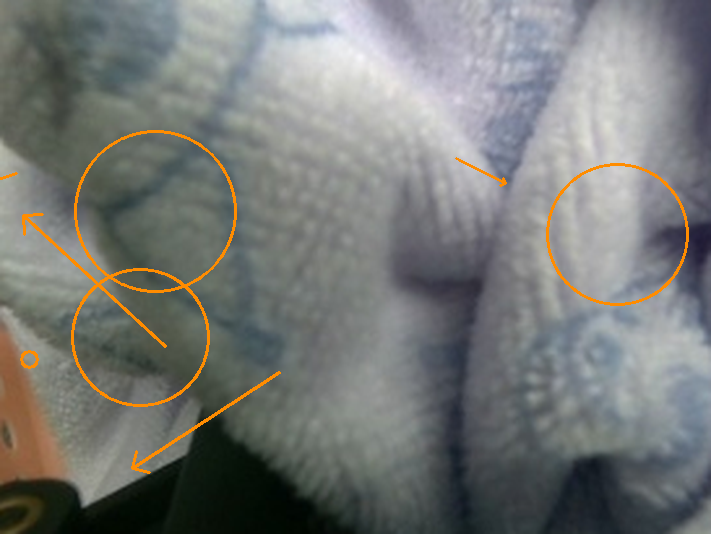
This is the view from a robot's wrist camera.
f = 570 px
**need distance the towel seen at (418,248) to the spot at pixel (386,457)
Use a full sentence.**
A string stretched from the towel seen at (418,248) to the spot at pixel (386,457) would measure 2.3cm.

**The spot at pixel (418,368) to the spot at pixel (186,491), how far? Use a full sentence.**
Going straight from the spot at pixel (418,368) to the spot at pixel (186,491) covers 2.9cm.

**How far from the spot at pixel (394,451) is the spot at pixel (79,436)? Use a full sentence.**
The distance separating the spot at pixel (79,436) and the spot at pixel (394,451) is roughly 7.4cm.

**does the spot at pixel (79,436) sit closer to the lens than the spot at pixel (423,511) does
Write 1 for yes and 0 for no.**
0

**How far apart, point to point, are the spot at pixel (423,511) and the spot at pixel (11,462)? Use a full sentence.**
A string stretched from the spot at pixel (423,511) to the spot at pixel (11,462) would measure 14.1cm.

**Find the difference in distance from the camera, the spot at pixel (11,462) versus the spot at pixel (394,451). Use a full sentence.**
Relative to the spot at pixel (394,451), the spot at pixel (11,462) is further back by 9.9cm.

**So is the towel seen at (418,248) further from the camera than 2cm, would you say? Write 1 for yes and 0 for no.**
1

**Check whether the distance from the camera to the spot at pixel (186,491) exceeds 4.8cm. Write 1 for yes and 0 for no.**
1

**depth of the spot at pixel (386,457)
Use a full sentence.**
The spot at pixel (386,457) appears at a camera distance of 6.1cm.

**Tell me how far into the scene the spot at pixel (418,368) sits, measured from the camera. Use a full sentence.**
Along the camera's viewing axis, the spot at pixel (418,368) is 6.2cm out.

